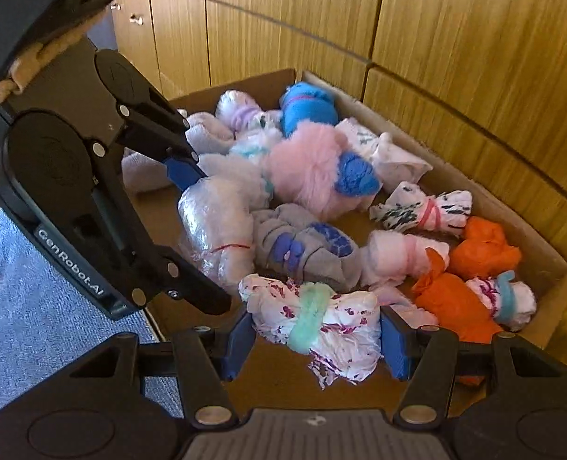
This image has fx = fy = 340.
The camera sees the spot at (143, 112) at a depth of 0.169 m.
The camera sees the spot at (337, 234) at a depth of 0.194 m.
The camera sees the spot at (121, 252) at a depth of 0.117 m.
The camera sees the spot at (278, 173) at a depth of 0.220 m.
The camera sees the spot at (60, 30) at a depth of 0.095 m.
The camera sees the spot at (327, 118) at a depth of 0.275 m.
